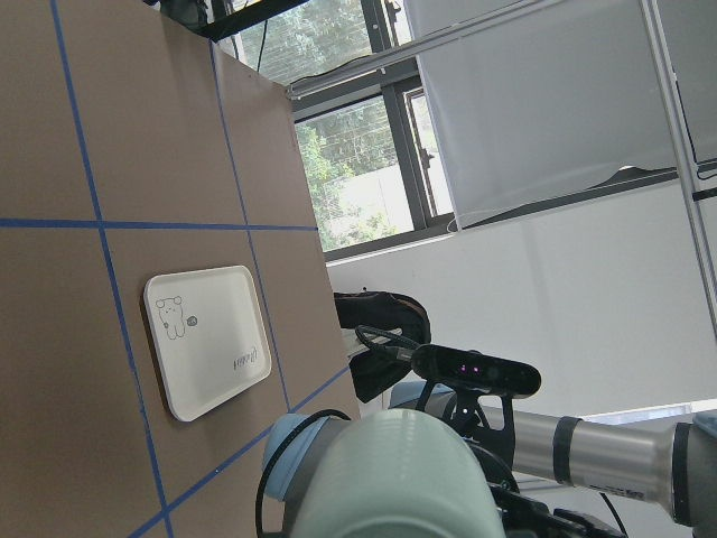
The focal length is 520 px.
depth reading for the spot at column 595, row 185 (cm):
232.9
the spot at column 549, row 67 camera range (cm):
233.1
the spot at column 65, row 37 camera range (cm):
71.0
